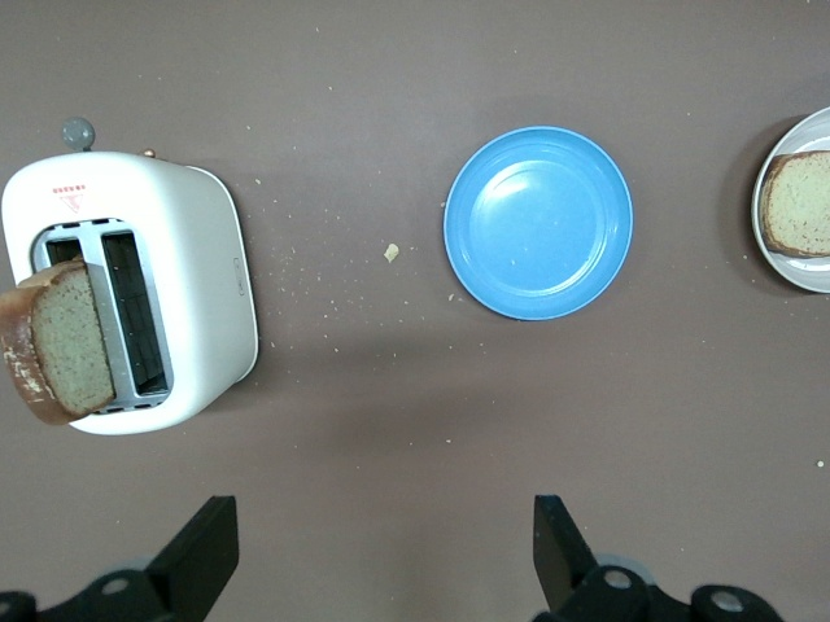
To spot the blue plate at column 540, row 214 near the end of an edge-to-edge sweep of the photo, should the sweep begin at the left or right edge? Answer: left
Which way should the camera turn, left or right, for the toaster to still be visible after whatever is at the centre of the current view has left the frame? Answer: left
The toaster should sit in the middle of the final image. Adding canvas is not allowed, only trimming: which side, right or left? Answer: right
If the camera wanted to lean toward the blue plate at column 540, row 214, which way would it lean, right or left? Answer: right
